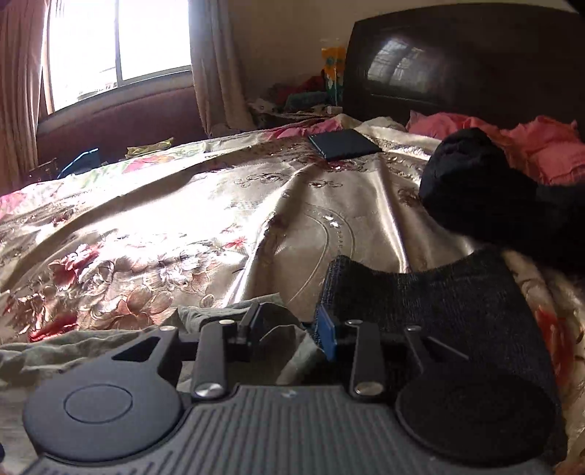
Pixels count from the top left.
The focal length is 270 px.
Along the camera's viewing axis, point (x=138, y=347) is 7 cm out.
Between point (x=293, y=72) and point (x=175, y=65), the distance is 102 cm.
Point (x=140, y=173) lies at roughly 70 cm from the camera.
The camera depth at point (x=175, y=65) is 177 cm.
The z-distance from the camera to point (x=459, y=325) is 18 cm.
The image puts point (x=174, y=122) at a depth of 173 cm.
